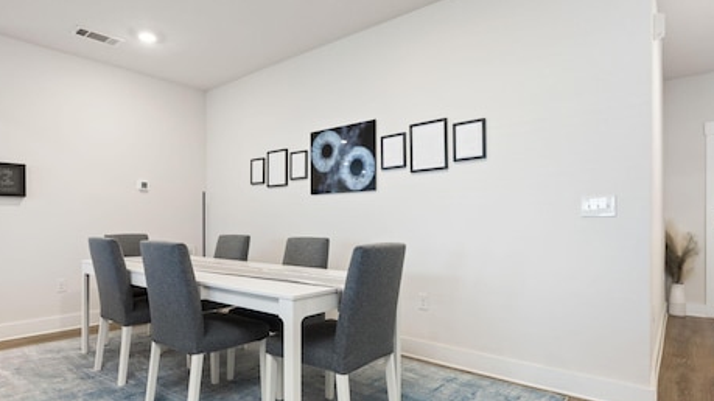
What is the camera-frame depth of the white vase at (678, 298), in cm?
471.1
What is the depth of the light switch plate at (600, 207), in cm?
244.3
